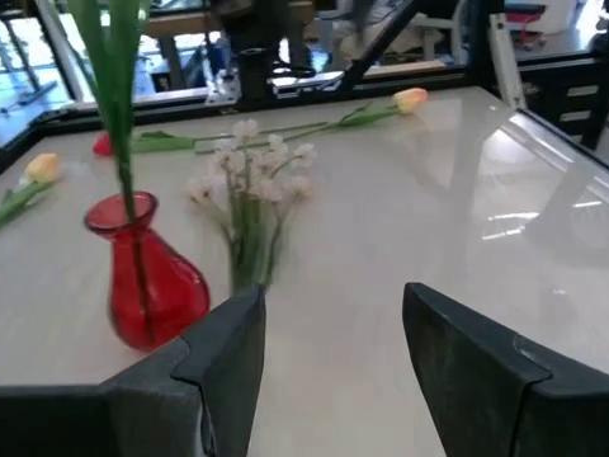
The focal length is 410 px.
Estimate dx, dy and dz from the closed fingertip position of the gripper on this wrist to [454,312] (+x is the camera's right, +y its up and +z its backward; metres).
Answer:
(0.024, 0.003, 0.024)

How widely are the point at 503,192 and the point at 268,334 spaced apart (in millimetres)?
278

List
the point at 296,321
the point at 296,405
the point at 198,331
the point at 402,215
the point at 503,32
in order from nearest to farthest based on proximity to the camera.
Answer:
the point at 198,331, the point at 296,405, the point at 296,321, the point at 402,215, the point at 503,32

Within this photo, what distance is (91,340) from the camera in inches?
11.63

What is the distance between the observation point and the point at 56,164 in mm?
517

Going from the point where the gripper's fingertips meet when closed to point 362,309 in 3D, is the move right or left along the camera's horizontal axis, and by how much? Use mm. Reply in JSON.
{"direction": "right", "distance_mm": 34}

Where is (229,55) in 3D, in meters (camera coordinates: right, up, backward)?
(-0.118, 0.270, -0.639)

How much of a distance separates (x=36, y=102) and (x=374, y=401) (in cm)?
451.4

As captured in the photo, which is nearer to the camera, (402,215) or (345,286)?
(345,286)

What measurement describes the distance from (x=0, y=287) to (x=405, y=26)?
0.617 m

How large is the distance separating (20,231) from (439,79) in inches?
24.99

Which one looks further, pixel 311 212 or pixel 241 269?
pixel 311 212

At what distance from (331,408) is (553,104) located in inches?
27.33

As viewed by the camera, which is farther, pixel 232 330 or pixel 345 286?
pixel 345 286

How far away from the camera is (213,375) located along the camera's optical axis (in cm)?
6.4

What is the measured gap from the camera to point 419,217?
1.276ft

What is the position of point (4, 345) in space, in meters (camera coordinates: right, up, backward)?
(-0.223, -0.087, -0.297)

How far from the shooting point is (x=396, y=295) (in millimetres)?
309

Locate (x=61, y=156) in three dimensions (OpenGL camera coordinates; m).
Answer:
(-0.356, 0.105, -0.591)

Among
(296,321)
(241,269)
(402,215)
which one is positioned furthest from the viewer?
(402,215)

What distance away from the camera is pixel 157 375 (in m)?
0.061

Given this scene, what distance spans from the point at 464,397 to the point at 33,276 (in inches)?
15.69

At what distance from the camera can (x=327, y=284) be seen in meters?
0.324

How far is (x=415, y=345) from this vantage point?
0.097 m

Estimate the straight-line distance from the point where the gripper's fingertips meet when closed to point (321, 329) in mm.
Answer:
186

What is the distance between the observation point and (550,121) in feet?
2.363

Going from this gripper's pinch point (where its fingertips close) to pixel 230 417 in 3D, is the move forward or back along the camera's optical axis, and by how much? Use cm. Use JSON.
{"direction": "back", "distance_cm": 3.6}
